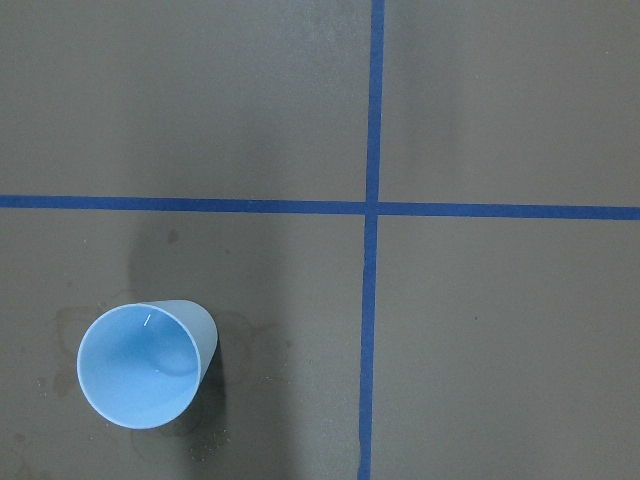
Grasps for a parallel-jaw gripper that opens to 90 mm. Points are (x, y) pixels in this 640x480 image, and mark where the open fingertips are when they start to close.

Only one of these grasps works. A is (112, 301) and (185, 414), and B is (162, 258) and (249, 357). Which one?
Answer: A

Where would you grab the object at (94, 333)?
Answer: [[116, 299], [195, 408]]

